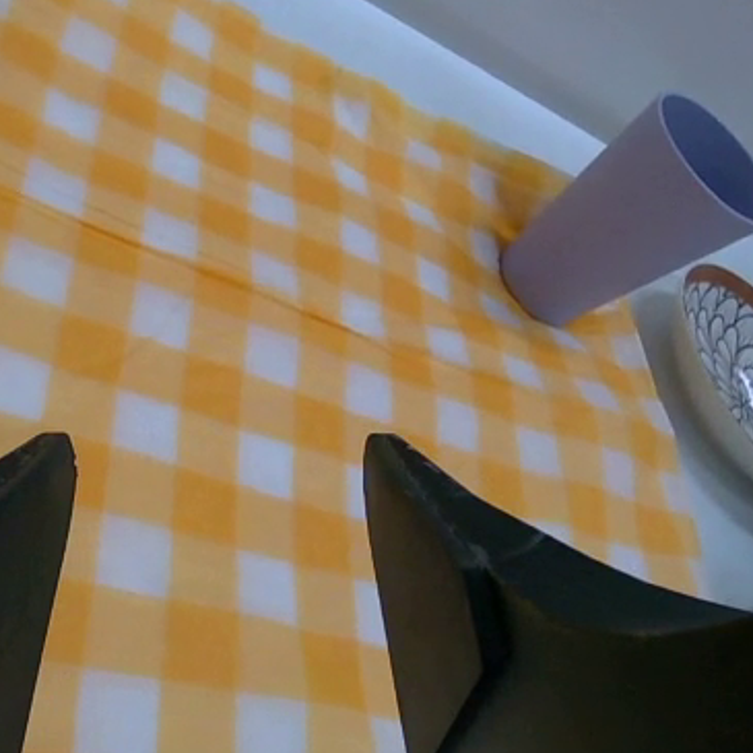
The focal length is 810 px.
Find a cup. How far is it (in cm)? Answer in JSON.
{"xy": [675, 188], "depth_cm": 39.4}
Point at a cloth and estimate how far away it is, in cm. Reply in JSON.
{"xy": [112, 217], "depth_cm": 33.8}
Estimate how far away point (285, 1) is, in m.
0.525
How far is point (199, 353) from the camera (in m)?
0.327
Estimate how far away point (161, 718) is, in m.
0.246
